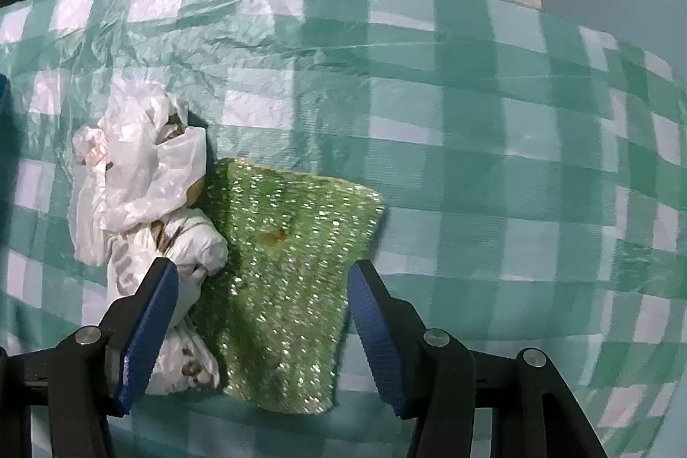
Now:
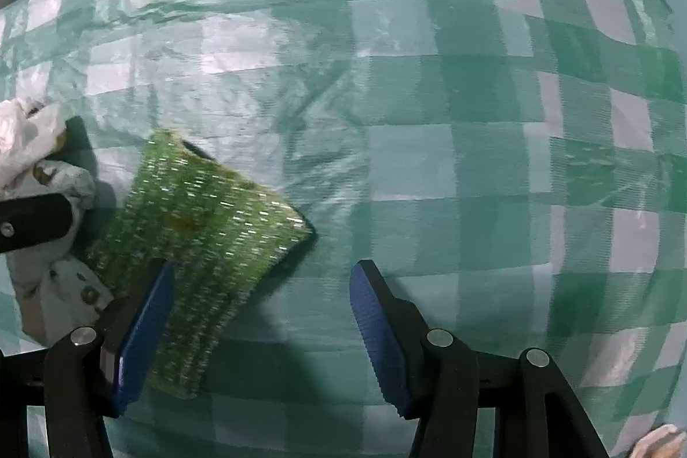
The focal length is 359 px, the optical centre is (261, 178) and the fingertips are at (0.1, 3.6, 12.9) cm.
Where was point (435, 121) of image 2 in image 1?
[552, 219]
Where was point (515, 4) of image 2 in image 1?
[612, 125]
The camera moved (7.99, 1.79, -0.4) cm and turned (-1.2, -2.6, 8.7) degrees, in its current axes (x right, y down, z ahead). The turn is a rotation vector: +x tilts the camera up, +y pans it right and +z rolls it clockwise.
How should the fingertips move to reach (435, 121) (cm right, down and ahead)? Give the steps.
Same point in image 1: (552, 219)
Lens distortion: too large to triangulate
Estimated depth ≈ 13.0 cm
Right of the camera ≈ 7.0 cm
Down from the camera ≈ -2.3 cm
Offset = (right, down, depth) − fingertips = (7.0, -2.3, 13.0) − (0.1, 3.6, 12.9) = (6.9, -5.9, 0.1) cm
Between the fingers? no
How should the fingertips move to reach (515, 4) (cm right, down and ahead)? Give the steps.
Same point in image 1: (612, 125)
Lens distortion: too large to triangulate
Estimated depth ≈ 12.2 cm
Right of the camera ≈ 12.0 cm
Down from the camera ≈ -8.2 cm
Offset = (right, down, depth) − fingertips = (12.0, -8.2, 12.2) − (0.1, 3.6, 12.9) = (11.9, -11.8, -0.7) cm
Between the fingers? no
